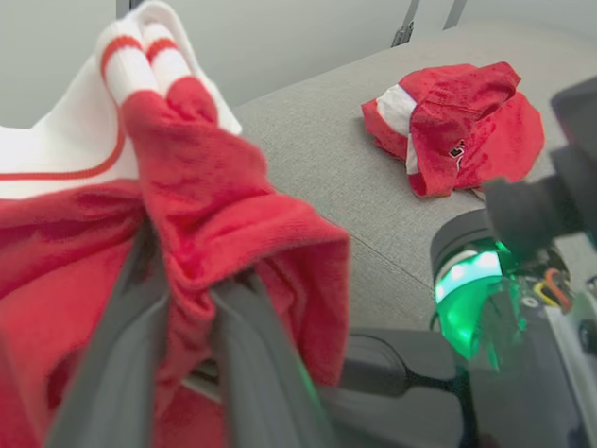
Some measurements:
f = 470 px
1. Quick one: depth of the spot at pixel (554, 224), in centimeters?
about 8.6 centimeters
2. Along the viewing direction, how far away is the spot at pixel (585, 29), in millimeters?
about 1250 millimeters
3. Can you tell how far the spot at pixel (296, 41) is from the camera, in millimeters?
about 1052 millimeters
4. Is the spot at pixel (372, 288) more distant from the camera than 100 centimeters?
nope
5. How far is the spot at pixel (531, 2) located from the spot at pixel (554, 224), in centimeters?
about 146.5 centimeters
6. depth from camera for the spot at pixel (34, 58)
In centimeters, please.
about 53.7 centimeters
